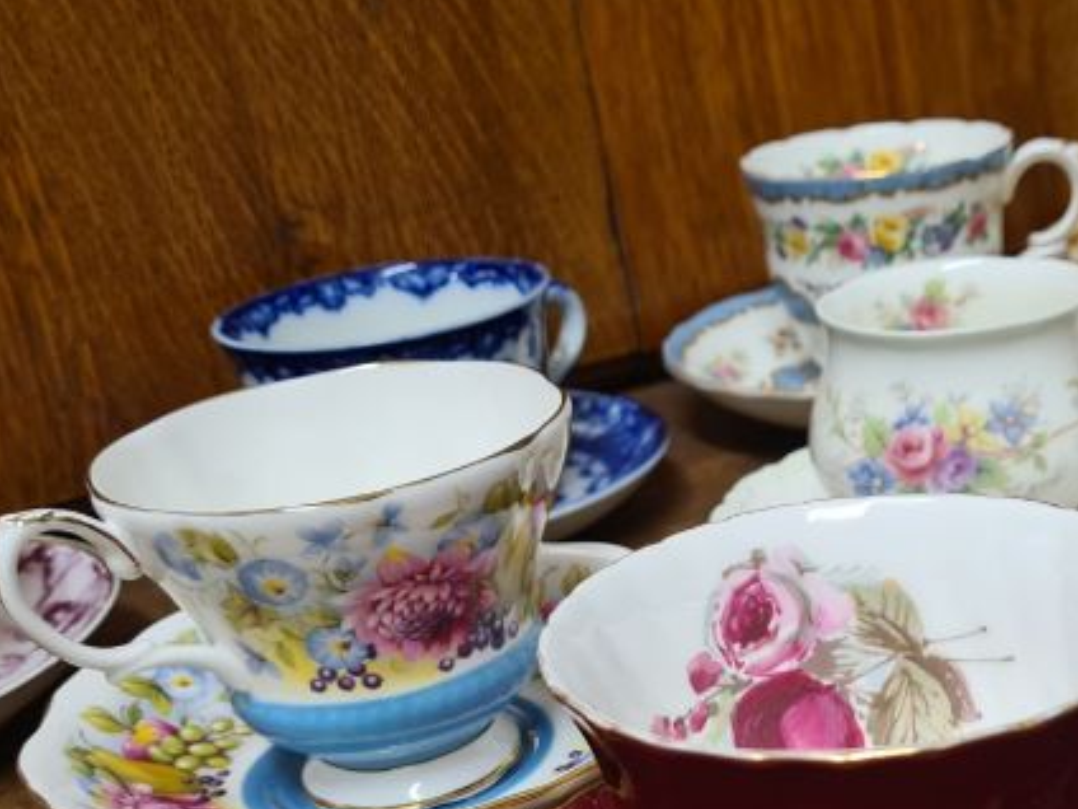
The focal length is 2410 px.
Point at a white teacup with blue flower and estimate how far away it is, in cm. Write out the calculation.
Location: (339, 566)
Opposite edges: (8, 515), (532, 591)
Span in pixels = sqrt((532 - 8)^2 + (591 - 515)^2) = 529 px
Actual span: about 10.5 cm
Distance from the camera = focal length * actual span / span in pixels = 2410 * 10.5 / 529 = 47.8 cm
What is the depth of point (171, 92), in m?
0.640
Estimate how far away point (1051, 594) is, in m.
0.434
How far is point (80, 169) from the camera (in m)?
0.634
